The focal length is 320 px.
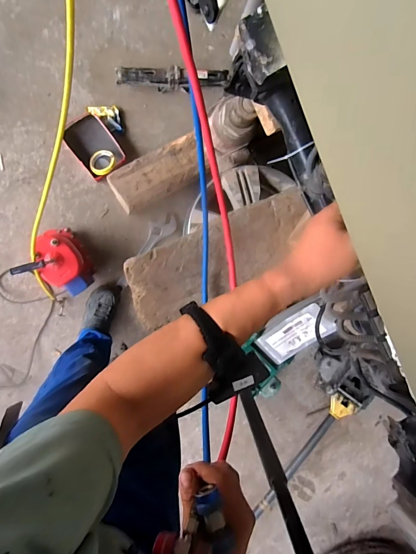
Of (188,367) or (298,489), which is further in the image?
(298,489)

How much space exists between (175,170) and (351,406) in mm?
1114

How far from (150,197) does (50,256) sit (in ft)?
1.209

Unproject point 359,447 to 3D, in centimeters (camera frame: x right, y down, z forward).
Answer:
(71.0, 79.8, 152.9)

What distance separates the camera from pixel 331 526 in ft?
4.694

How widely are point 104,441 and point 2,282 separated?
106.7 cm

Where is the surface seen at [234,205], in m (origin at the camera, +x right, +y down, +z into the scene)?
(0.087, -0.241, 1.052)

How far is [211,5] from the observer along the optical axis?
47.2cm

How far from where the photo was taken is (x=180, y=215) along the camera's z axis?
1.232m

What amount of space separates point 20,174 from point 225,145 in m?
0.733

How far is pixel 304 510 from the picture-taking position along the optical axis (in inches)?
54.99

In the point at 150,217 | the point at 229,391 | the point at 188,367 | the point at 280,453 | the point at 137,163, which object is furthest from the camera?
the point at 280,453

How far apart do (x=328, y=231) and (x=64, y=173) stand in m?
1.055

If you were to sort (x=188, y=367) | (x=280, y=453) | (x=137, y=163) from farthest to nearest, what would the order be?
(x=280, y=453)
(x=137, y=163)
(x=188, y=367)

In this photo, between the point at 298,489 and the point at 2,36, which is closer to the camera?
the point at 2,36

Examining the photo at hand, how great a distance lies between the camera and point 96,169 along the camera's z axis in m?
1.098

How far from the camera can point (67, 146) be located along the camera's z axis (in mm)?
1072

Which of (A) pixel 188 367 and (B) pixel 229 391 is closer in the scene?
(A) pixel 188 367

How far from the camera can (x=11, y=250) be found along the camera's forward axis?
112.2cm

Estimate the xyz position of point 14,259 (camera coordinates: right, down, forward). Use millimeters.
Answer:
(-694, -64, 1123)

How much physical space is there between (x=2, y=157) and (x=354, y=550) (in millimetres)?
2102

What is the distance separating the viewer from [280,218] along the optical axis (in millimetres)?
747

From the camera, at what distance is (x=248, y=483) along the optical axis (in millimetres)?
1353
